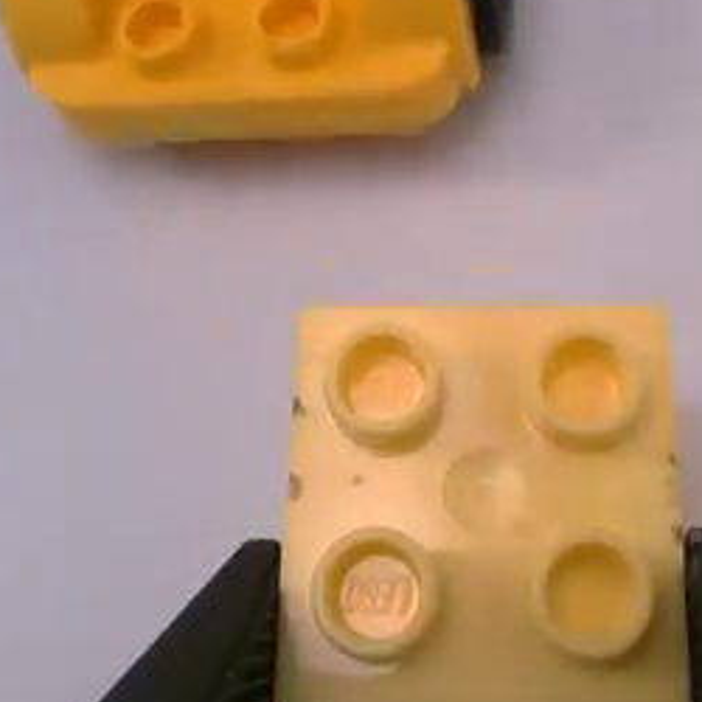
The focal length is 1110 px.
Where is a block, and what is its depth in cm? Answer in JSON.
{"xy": [484, 619], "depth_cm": 8.4}
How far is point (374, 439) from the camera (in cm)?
8.9
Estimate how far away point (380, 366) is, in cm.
9.3
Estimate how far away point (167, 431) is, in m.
0.128
